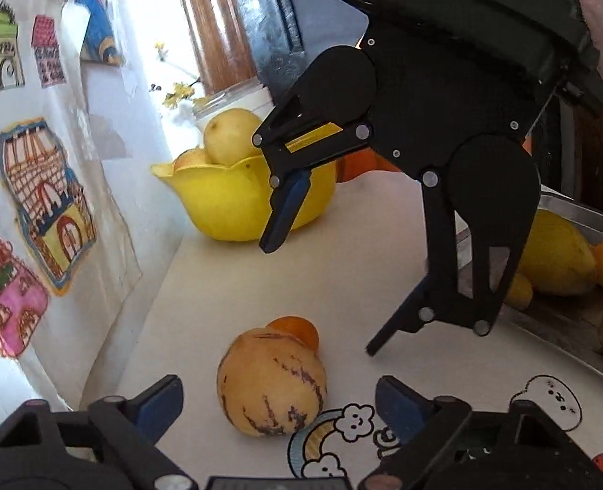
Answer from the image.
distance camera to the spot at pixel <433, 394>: 16.4 centimeters
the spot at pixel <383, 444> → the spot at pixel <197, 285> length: 22.4 centimeters
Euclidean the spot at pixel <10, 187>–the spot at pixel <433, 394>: 24.7 centimeters
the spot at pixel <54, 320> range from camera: 15.3 centimeters
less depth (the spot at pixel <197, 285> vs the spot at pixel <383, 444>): The spot at pixel <383, 444>
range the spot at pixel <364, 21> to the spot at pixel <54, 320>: 75.3 centimeters
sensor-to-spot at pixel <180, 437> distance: 16.2 centimeters
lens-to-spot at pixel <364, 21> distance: 63.9 centimeters
